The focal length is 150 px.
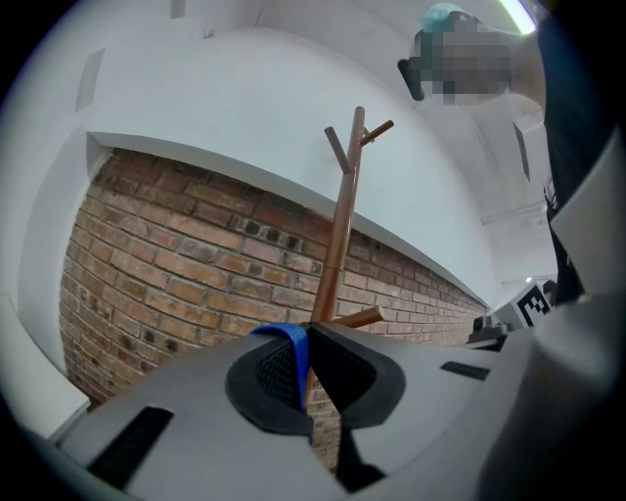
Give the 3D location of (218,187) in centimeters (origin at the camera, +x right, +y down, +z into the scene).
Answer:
(-29.3, -20.1, 40.4)

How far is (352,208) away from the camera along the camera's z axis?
25.1 cm

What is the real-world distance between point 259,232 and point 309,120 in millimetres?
411

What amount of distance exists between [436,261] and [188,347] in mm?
1027

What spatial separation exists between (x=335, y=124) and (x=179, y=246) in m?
0.657

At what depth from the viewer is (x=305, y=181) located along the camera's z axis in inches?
14.11

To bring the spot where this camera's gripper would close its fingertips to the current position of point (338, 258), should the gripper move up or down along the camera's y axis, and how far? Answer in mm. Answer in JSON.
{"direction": "up", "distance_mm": 40}

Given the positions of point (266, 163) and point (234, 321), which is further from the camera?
point (234, 321)

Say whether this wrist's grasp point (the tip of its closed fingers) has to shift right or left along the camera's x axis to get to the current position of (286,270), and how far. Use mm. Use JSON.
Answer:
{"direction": "left", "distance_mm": 86}

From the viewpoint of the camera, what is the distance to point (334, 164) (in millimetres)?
406

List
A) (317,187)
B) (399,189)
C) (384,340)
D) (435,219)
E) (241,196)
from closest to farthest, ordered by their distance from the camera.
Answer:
(384,340) < (317,187) < (241,196) < (399,189) < (435,219)

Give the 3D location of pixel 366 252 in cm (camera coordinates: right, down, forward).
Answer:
(23.1, 1.1, 59.5)

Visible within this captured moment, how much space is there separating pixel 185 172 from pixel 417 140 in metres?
1.378

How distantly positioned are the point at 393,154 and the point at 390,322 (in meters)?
0.798

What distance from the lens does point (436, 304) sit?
0.814m

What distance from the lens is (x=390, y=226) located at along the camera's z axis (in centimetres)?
46.5

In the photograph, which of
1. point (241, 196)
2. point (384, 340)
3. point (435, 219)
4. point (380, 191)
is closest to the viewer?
point (384, 340)

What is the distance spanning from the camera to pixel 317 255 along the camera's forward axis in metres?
0.504

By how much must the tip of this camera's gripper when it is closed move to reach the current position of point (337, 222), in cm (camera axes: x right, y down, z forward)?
(3.6, -9.9, 12.9)

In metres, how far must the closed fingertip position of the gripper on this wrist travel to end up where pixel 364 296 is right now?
0.513

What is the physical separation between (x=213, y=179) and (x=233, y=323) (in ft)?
1.471

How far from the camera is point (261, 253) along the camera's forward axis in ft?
1.414

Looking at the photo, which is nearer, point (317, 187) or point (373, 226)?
point (317, 187)

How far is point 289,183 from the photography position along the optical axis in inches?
13.88

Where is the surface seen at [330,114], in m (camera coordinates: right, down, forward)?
(0.073, -0.523, 0.448)

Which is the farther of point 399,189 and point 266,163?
point 399,189

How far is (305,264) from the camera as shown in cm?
48.2
